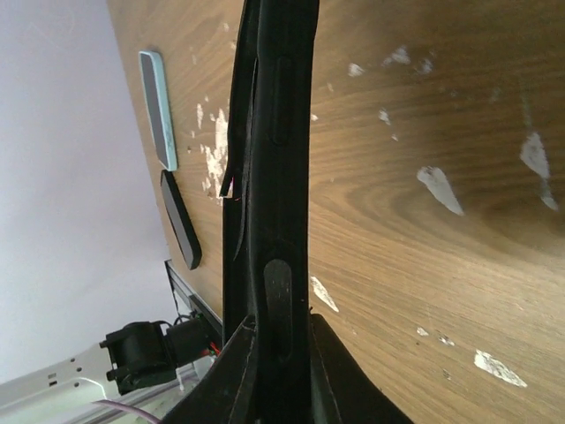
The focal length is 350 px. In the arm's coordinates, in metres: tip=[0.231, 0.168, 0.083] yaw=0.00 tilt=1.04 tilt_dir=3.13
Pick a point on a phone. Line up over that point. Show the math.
Phone: pixel (152, 66)
Where the gripper would land: (456, 255)
Error right in the image ≈ -0.409 m
Error up in the image ≈ 0.052 m
Image right, in the arm's axes = (cos(yaw), sin(yaw)) = (cos(0.00), sin(0.00)) = (1.000, 0.000)
Image up, in the arm's axes = (-sin(yaw), cos(yaw)) = (0.000, 1.000)
Move = error right · image right + error up · image up = -0.409 · (1.000, 0.000) + 0.052 · (0.000, 1.000) = (-0.409, 0.052) m
Goal = tip + move = (0.231, 0.168) + (-0.409, 0.052) = (-0.178, 0.220) m
Length of the move = √((-0.409)² + 0.052²) = 0.412 m
Lined up before the move (within 0.02 m)? 0.412 ≥ 0.02, so no
